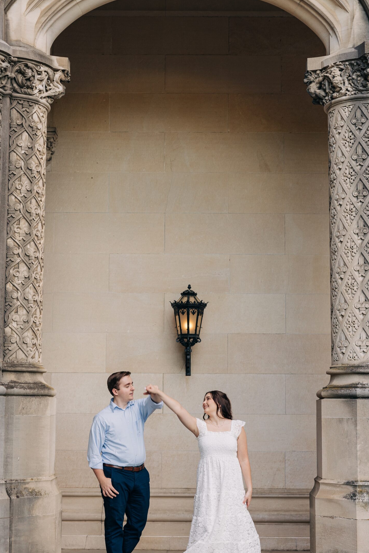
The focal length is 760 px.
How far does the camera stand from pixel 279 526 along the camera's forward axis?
8.26m

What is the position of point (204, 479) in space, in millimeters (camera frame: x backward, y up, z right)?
(-6261, -1685, 170)

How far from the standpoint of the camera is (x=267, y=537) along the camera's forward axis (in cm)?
821

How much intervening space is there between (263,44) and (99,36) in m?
2.01

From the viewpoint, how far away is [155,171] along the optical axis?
9055 mm

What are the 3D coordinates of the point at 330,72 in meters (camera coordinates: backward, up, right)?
(-6.89, 1.86, 1.33)

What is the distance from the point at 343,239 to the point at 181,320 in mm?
2447

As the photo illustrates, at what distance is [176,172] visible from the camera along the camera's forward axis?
9047mm

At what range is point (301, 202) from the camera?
8993 mm

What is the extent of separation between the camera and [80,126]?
913cm

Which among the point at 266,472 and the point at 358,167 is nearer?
the point at 358,167

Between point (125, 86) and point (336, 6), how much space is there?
304cm

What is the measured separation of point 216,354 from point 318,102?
10.3 feet

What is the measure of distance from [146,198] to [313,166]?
6.66 ft

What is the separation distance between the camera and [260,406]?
8640 millimetres

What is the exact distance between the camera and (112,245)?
352 inches

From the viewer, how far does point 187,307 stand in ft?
27.8

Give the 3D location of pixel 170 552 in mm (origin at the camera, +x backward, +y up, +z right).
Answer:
(-8046, -2944, -147)

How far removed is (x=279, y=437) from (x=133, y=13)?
536 cm

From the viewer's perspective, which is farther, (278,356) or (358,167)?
(278,356)

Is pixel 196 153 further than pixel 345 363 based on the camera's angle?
Yes
